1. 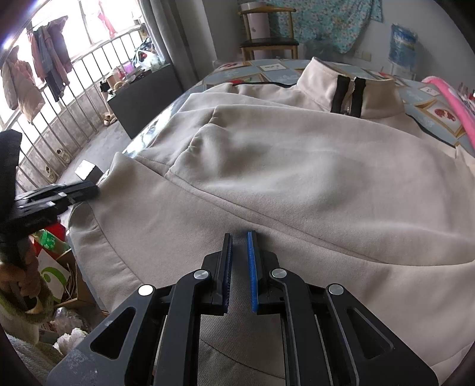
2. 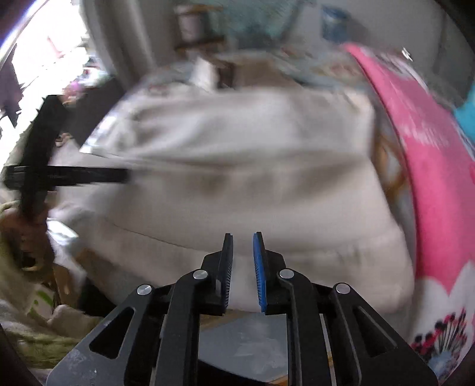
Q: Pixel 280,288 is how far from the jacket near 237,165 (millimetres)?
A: Approx. 138 mm.
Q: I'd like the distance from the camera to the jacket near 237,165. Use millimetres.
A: Approx. 188 mm.
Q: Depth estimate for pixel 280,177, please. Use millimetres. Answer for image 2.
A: Approx. 172 mm.
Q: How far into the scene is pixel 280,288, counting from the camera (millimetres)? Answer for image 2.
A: Approx. 72 mm.
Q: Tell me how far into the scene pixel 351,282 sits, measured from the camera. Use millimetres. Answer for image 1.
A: Approx. 92 mm.
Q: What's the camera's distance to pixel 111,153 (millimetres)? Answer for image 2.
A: Approx. 234 mm.
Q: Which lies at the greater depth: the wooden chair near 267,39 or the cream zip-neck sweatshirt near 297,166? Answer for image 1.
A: The wooden chair.
